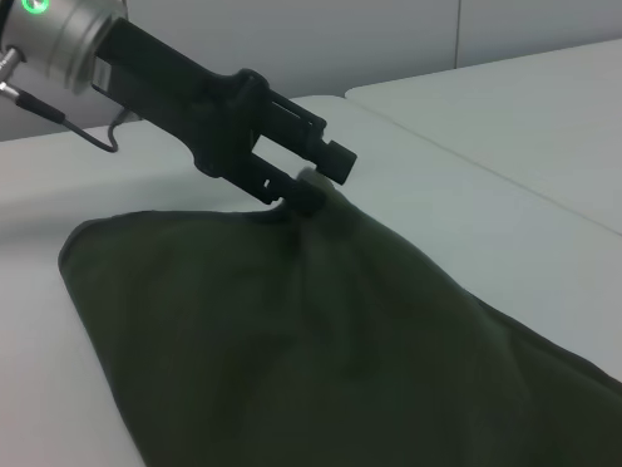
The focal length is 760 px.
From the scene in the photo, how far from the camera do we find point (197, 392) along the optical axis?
1.207 ft

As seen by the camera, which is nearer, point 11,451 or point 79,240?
point 11,451

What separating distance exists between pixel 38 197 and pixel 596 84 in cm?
59.2

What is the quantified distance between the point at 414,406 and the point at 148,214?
0.914ft

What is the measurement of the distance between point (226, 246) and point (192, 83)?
10.8 centimetres

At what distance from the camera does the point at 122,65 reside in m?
0.441

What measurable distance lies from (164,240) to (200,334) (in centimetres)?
11.9

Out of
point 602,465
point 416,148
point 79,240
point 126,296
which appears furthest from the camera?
point 416,148

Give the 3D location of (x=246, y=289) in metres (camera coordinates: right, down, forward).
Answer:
(-0.038, 0.033, 0.452)

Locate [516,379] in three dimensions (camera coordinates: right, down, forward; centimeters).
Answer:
(10.0, 7.2, 37.3)

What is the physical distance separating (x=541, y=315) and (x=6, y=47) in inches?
13.13

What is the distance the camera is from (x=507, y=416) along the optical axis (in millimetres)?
349

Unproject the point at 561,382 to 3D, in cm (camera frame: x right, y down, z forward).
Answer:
(12.1, 7.2, 37.0)

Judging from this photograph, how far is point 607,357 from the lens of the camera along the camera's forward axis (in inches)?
15.33

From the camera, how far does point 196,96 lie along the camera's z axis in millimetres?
453

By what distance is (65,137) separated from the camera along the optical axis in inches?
28.73

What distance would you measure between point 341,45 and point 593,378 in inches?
23.31

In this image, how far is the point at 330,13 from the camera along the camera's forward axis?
85.8 cm

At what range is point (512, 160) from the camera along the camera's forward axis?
0.646 m

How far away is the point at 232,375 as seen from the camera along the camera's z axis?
378 millimetres

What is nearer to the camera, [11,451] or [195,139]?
[11,451]

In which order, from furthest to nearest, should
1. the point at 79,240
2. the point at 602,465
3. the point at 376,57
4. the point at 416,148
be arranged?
1. the point at 376,57
2. the point at 416,148
3. the point at 79,240
4. the point at 602,465

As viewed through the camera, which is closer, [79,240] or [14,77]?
[79,240]
